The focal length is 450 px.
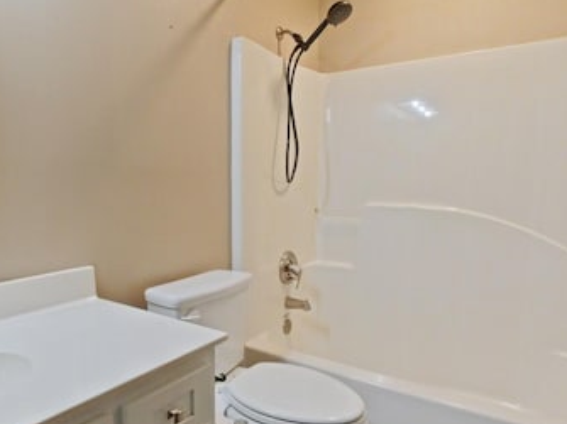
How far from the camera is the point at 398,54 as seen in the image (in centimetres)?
243

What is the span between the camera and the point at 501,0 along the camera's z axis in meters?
2.20

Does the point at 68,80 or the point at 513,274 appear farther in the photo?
the point at 513,274

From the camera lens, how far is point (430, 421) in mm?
1627

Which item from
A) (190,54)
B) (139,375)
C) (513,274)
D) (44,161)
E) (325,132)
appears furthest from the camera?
(325,132)

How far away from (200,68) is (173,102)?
0.21m

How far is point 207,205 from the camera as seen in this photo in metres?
1.79

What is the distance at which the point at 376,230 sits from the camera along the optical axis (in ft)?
7.91

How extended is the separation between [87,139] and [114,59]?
28cm

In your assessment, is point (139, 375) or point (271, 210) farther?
point (271, 210)

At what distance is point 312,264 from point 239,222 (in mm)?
709

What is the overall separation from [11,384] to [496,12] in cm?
239

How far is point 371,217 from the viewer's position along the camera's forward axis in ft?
7.94

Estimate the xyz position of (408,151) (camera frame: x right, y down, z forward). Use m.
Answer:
(0.60, -0.30, 2.33)

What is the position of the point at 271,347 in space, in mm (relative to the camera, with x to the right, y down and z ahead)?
(-62, 579, 1886)

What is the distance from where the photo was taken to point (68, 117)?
1.23m

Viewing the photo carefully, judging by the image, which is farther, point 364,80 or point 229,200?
point 364,80

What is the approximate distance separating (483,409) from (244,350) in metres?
0.86

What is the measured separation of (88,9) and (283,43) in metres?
1.14

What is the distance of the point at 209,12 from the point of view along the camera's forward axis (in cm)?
175

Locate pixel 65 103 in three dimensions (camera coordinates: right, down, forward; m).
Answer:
(-0.62, -0.30, 1.22)

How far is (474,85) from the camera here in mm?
2172

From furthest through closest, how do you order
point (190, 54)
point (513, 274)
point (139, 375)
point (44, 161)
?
point (513, 274) → point (190, 54) → point (44, 161) → point (139, 375)
